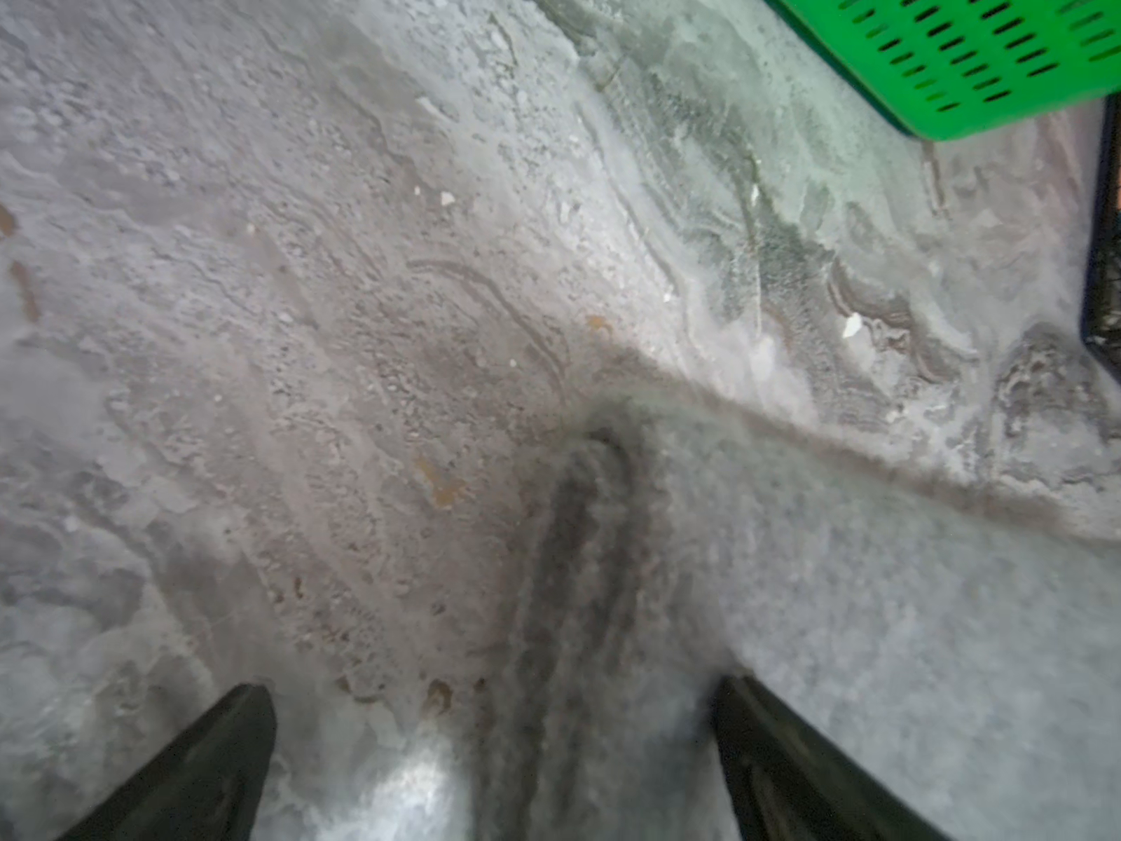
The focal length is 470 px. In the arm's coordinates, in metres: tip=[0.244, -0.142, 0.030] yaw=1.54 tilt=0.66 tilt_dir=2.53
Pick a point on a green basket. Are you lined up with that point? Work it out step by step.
Green basket: pixel (961, 65)
Spot straight below the gripper: (463, 659)
Gap right in the picture ~ 0.158 m
Gap up in the picture ~ 0.164 m
Picture right, in the arm's axes = (cos(yaw), sin(yaw)) = (cos(1.54), sin(1.54)) = (0.031, 1.000)
Picture up, in the arm's axes = (-sin(yaw), cos(yaw)) = (-1.000, 0.031)
Move = gap right * picture right + gap up * picture up = 0.158 * (0.031, 1.000) + 0.164 * (-1.000, 0.031) = (-0.159, 0.163) m
Goal = tip + move = (0.244, -0.142) + (-0.159, 0.163) = (0.085, 0.021) m
Length of the move = sqrt((-0.159)**2 + 0.163**2) = 0.228 m
Lined up (within 0.02 m)? 0.228 >= 0.02, so no
